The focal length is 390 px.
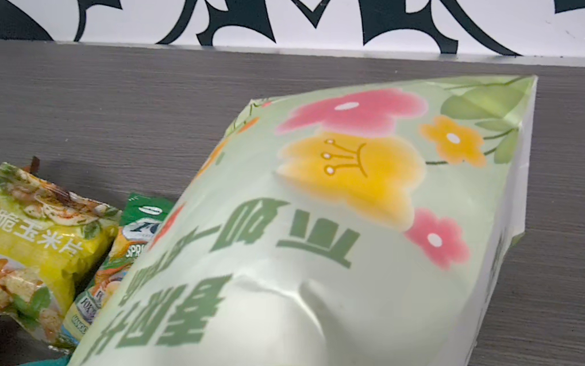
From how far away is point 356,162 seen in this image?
133 millimetres

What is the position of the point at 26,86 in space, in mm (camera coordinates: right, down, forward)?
(-363, -119, 627)

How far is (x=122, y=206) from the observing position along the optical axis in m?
0.46

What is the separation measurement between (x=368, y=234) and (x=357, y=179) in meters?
0.02

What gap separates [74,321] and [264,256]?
33.5 cm

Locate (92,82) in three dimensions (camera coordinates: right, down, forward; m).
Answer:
(-0.264, -0.120, 0.595)

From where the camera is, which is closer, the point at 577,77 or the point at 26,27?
the point at 577,77

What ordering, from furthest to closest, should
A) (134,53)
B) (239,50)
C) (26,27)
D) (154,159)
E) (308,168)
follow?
(26,27), (134,53), (239,50), (154,159), (308,168)

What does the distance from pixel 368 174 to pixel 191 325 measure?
71 millimetres

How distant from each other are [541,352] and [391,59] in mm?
349

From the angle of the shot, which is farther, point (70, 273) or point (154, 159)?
point (154, 159)

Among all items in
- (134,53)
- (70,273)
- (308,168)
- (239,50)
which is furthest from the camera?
(134,53)

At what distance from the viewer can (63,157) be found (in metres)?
0.53

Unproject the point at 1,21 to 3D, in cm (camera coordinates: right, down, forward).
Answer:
(-44.1, -22.6, 71.7)

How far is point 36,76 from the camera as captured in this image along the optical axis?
633mm

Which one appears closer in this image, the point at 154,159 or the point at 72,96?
the point at 154,159

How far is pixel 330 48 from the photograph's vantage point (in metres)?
0.55

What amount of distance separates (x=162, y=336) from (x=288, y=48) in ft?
1.69

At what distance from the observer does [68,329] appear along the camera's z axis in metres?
0.36

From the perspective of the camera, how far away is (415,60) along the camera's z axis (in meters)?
0.49

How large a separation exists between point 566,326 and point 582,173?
0.15m

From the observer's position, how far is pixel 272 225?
109mm

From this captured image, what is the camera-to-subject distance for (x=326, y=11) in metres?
0.51
